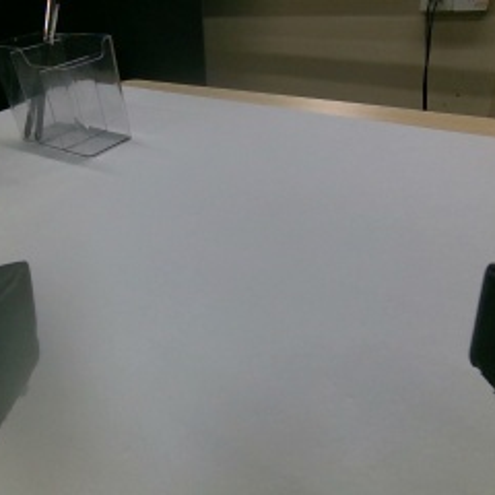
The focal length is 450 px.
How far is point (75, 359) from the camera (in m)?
0.222
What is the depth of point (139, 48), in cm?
123.0
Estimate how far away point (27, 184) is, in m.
0.401
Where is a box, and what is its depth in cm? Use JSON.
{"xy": [62, 93], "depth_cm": 40.6}
